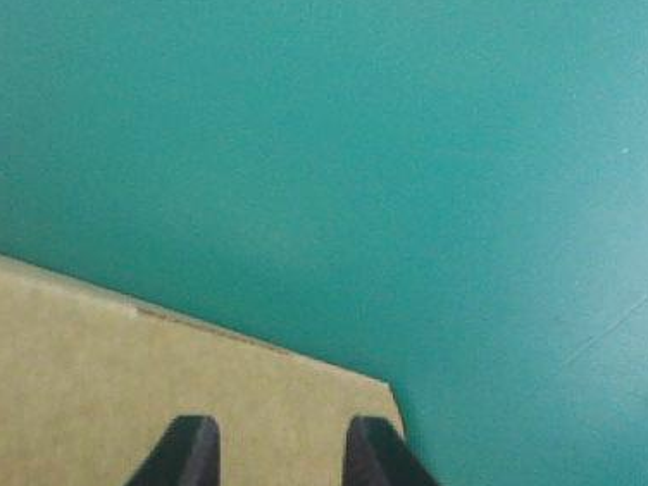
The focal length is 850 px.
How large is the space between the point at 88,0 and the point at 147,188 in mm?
91

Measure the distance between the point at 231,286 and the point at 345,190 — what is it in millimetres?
53

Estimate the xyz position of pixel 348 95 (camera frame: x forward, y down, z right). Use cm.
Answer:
(28.1, -4.8, 0.8)

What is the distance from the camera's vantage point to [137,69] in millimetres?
330

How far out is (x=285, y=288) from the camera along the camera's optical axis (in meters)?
0.281

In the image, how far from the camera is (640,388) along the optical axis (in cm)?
22.5

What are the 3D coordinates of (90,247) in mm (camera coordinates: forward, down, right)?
(328, 2, -91)

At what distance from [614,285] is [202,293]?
136mm

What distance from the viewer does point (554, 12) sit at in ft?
0.827

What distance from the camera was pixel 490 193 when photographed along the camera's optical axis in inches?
9.94

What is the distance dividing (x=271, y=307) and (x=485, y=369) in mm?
75

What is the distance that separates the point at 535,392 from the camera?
238 millimetres

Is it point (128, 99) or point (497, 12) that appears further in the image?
point (128, 99)

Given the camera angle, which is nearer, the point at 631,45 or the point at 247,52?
the point at 631,45

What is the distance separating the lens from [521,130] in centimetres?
25.1

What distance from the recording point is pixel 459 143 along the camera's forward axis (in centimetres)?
26.0

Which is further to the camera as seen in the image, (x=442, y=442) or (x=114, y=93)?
(x=114, y=93)

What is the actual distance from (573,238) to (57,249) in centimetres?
20.0

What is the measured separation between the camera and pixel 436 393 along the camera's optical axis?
0.251 m

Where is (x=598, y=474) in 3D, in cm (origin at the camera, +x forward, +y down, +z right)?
(22.7, 6.0, 7.1)

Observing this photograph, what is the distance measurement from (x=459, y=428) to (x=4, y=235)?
211 millimetres
